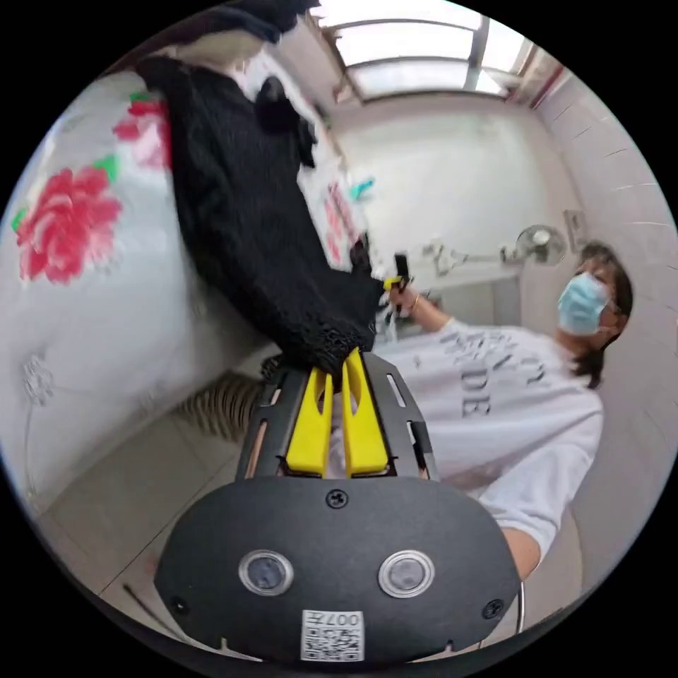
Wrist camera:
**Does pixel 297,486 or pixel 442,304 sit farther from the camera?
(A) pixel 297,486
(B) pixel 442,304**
B

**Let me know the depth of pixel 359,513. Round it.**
4 centimetres

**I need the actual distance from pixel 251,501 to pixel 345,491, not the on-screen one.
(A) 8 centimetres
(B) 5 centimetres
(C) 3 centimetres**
C

